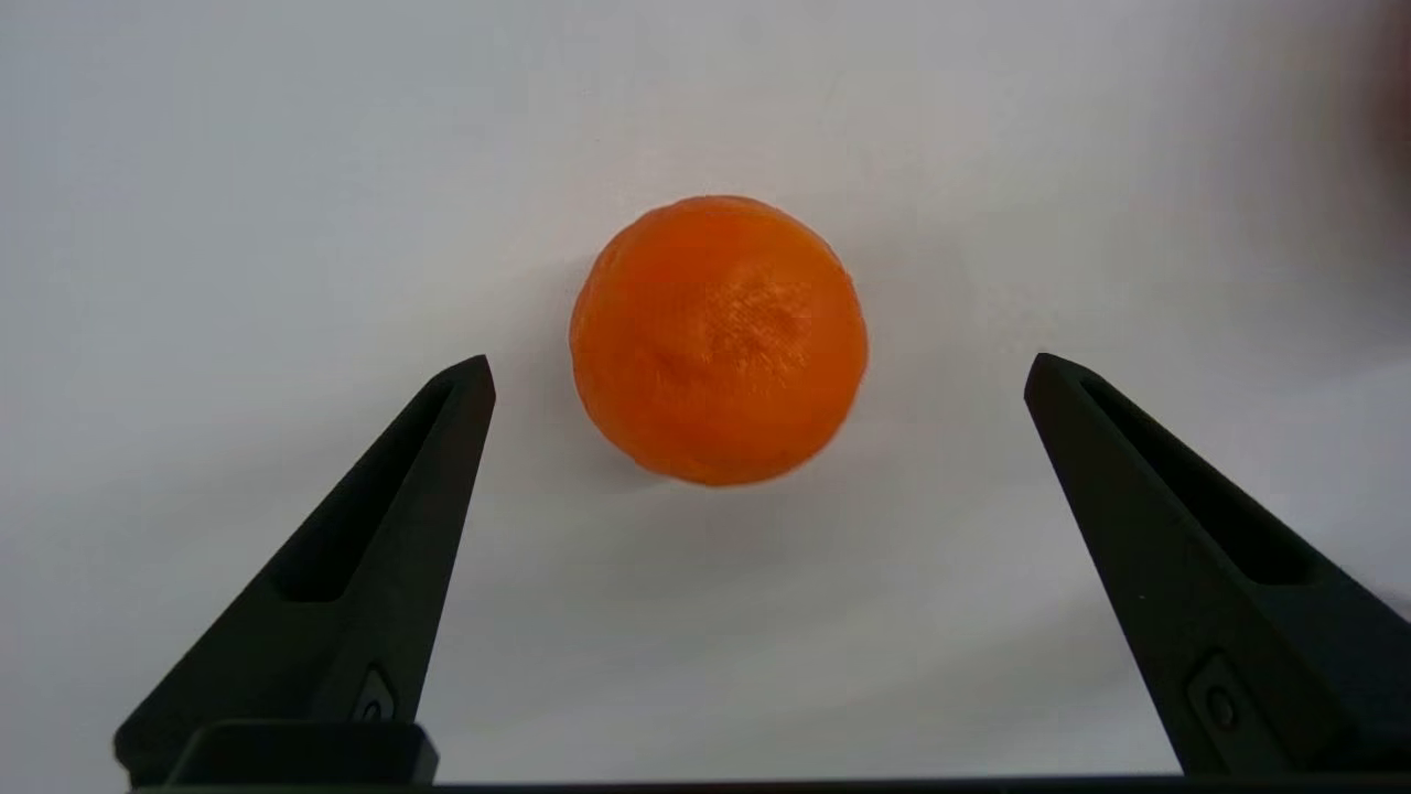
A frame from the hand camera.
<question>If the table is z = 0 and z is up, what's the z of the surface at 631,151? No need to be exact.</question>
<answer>0 centimetres.</answer>
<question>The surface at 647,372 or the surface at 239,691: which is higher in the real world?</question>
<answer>The surface at 239,691.</answer>
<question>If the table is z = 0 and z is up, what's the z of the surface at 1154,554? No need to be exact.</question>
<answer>14 centimetres.</answer>
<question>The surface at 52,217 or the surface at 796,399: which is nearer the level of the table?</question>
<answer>The surface at 52,217.</answer>
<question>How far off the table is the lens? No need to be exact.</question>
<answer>22 centimetres.</answer>
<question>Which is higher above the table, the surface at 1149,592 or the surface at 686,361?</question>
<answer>The surface at 1149,592.</answer>
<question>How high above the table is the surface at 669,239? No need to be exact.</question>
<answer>7 centimetres.</answer>
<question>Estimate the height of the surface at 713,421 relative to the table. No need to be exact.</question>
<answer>7 centimetres.</answer>
